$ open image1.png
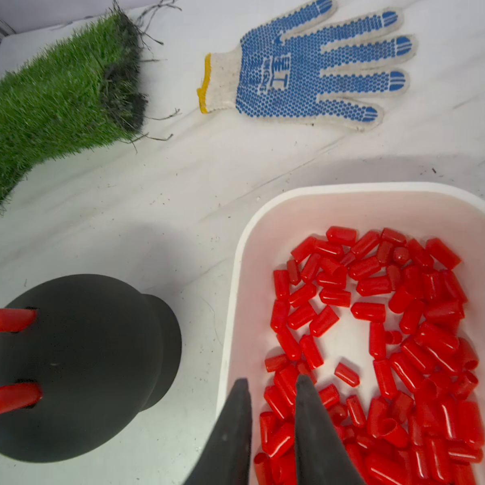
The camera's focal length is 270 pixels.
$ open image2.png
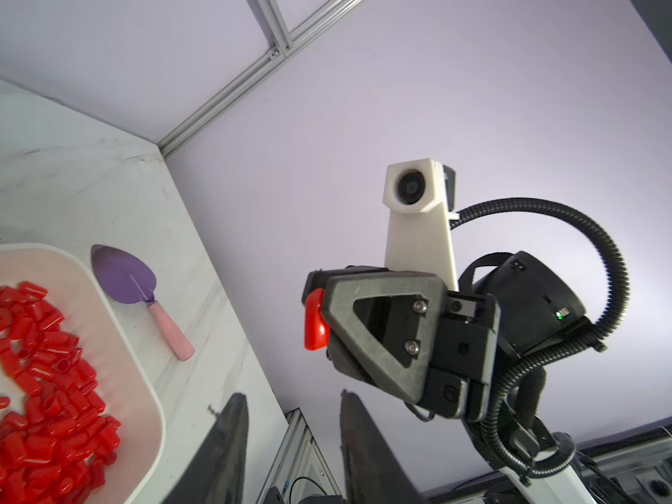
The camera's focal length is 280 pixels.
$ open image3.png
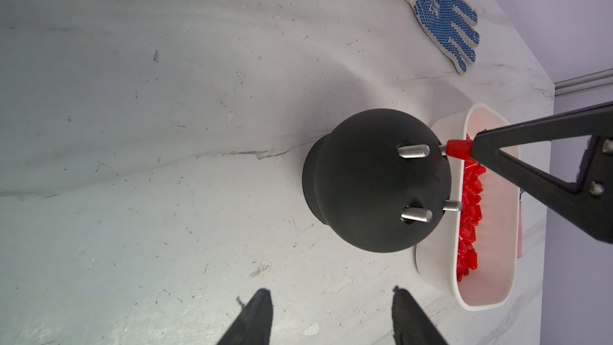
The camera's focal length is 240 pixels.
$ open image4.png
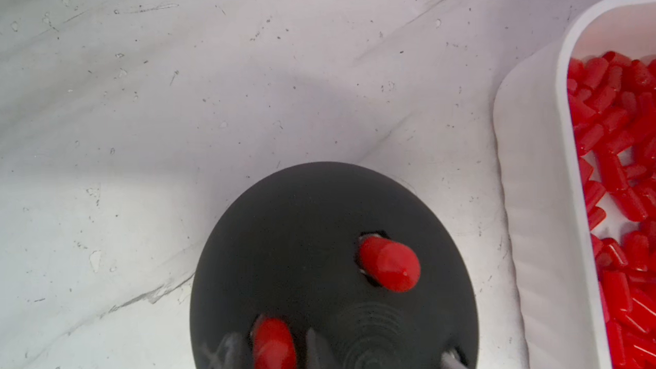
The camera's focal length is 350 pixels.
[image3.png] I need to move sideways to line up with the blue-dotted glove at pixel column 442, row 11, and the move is 0.17 m right.
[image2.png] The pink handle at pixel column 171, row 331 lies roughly 0.40 m from the fingertips.
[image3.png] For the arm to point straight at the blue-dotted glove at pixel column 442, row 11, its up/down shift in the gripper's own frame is 0.12 m up.
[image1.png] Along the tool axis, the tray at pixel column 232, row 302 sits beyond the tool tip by 0.08 m.
